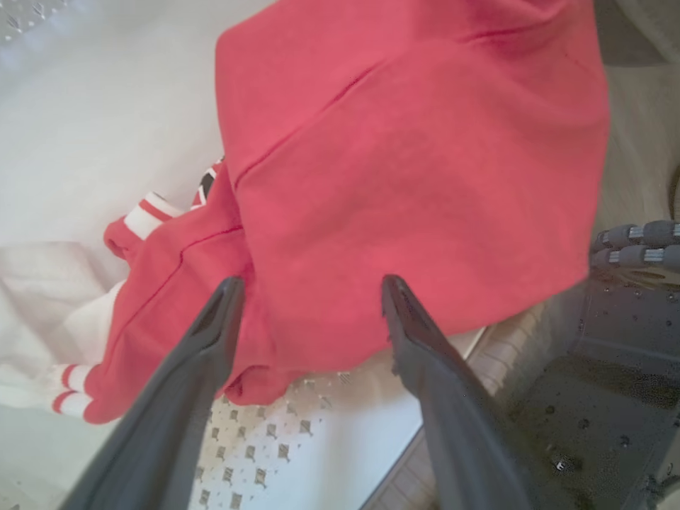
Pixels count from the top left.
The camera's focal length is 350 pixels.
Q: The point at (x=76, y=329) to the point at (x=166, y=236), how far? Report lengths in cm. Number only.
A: 6.2
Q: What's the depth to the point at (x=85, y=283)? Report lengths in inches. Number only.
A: 5.5
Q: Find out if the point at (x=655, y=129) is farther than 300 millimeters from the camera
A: Yes
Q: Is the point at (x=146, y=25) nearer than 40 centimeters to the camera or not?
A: Yes
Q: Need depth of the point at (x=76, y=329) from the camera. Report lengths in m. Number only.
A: 0.132
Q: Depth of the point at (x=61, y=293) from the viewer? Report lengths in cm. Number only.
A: 13.3
